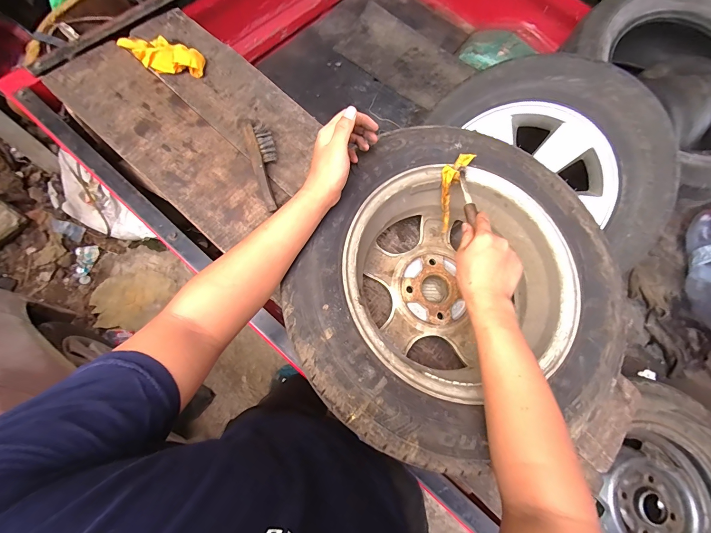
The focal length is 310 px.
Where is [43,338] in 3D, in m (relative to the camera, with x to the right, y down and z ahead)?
(-0.966, 0.225, 0.967)

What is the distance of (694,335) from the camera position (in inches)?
38.10

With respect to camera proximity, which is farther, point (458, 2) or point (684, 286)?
point (458, 2)

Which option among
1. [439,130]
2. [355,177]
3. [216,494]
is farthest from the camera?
[439,130]

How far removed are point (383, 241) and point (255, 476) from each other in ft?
1.500

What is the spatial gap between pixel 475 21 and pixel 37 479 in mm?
1731

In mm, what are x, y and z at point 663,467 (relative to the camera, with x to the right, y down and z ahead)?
(707, 462, 715)

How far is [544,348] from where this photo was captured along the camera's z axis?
0.453 m

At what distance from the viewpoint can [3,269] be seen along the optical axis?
124.9cm

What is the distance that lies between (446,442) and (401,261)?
300 millimetres

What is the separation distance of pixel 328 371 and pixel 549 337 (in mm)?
330

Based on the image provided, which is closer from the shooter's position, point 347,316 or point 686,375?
point 347,316

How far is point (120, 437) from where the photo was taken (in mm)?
229

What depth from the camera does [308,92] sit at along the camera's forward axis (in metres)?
1.096

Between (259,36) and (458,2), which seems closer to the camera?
(259,36)

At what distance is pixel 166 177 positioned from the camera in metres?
0.595

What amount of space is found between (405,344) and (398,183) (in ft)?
0.884

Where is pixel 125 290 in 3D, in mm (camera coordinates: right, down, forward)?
(-1001, 107, 1358)

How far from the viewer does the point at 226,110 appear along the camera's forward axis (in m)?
0.654

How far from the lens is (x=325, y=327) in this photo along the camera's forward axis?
396 millimetres

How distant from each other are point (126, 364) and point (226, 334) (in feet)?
0.340

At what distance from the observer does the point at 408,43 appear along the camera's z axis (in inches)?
45.98

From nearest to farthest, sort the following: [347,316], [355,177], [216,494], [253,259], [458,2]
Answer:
[216,494] < [253,259] < [347,316] < [355,177] < [458,2]
